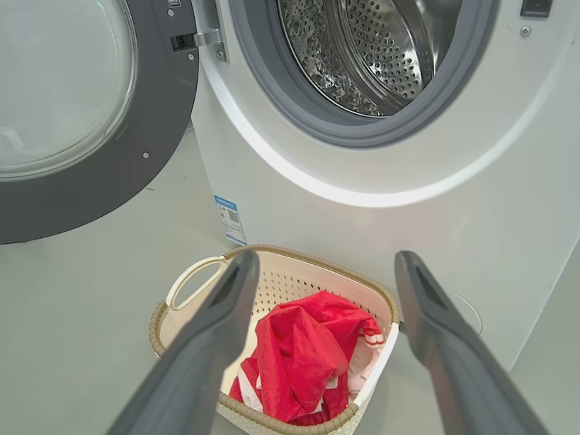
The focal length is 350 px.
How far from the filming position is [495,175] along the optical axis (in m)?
0.346

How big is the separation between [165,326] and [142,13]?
1.256 ft

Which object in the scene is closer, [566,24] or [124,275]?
[566,24]

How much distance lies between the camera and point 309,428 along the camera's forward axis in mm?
332

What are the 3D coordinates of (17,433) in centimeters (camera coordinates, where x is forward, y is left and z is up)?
(47.8, 39.7, -31.1)

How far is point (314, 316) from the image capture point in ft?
1.473

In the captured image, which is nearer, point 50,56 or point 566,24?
point 566,24

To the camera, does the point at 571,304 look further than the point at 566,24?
Yes

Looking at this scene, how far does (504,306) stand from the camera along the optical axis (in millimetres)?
409

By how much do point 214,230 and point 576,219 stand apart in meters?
0.722

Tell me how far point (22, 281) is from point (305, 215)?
66.5 centimetres

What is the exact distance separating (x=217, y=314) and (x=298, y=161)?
1.511ft

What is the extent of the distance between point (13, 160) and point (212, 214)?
1.777ft

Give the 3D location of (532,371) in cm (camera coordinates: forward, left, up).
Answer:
(47.4, -36.8, -23.2)

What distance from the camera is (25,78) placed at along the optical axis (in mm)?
392

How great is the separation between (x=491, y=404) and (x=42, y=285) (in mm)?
909

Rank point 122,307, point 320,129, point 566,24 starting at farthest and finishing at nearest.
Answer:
1. point 122,307
2. point 320,129
3. point 566,24

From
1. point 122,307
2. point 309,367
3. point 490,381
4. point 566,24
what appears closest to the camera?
point 490,381

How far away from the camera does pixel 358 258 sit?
0.527 meters

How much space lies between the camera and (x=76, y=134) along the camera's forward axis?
43.3cm

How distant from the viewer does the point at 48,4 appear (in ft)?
1.270

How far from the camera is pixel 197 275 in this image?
0.539 meters

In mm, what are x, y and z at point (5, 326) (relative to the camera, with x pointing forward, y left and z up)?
(659, 544, -208)
